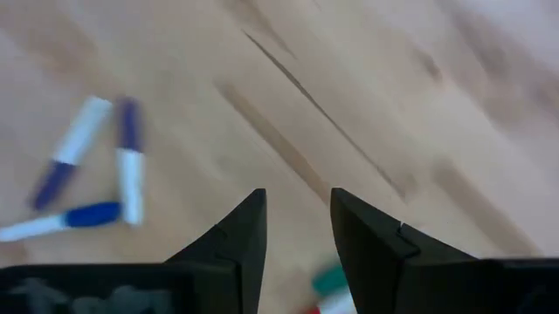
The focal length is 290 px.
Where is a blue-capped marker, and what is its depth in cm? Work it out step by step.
Location: (128, 152)
Opposite edges: (130, 98), (130, 223)
Span in pixels = 223 - 98 = 125 px
True span ≈ 9.0 cm
Distance = focal length × true span / span in pixels = 290 × 9.0 / 125 = 20.9 cm
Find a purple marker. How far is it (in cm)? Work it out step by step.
Location: (96, 109)
Opposite edges: (37, 209), (101, 99)
Span in pixels = √((101 - 37)² + (209 - 99)²) = 127 px
True span ≈ 9.1 cm
Distance = focal length × true span / span in pixels = 290 × 9.1 / 127 = 20.8 cm
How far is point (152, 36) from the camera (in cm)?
20.9
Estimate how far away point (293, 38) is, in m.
0.210
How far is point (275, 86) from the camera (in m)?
0.208
